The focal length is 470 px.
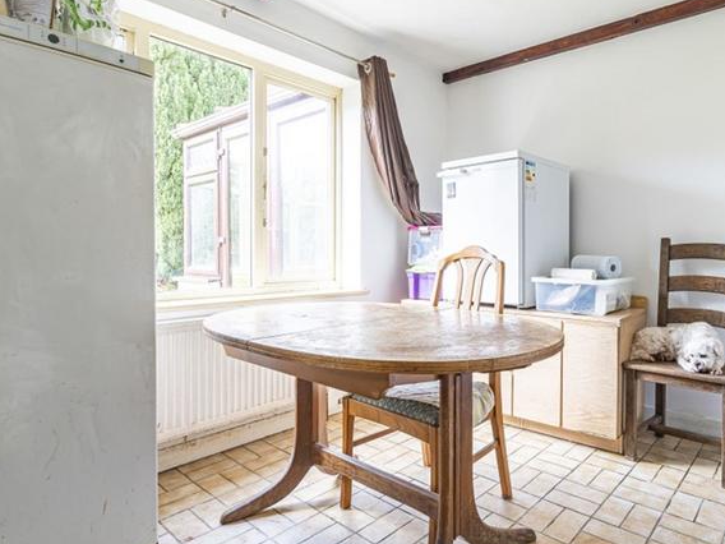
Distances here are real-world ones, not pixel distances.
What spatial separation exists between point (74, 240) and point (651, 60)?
3.03 meters

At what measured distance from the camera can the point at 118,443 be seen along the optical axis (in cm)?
167

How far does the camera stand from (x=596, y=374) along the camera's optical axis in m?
2.27

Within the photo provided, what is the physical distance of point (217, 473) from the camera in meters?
2.48

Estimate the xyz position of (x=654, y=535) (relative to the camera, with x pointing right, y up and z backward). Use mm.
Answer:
(1108, -993, -1592)

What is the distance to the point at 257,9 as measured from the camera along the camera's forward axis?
107 inches

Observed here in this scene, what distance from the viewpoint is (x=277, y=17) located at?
281cm

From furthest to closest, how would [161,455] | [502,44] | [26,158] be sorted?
[502,44]
[161,455]
[26,158]

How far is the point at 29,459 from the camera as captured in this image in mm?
1546

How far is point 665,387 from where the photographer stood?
2.47 meters

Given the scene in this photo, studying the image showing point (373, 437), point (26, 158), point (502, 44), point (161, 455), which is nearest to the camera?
point (26, 158)

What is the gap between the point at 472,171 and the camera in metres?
2.81

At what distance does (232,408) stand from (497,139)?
8.27 feet

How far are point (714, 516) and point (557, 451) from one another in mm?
808

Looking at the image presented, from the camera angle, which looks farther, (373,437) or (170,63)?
(170,63)

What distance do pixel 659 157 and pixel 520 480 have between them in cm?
205

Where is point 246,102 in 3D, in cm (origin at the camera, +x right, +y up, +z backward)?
(-64, 104, -301)

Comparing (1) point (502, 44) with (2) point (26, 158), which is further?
(1) point (502, 44)

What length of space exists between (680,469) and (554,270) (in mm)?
1201

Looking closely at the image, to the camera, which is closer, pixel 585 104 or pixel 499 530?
pixel 499 530

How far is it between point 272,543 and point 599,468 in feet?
4.95

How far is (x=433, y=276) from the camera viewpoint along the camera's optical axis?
3.15m

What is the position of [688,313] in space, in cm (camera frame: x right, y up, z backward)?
(184, -23, -229)
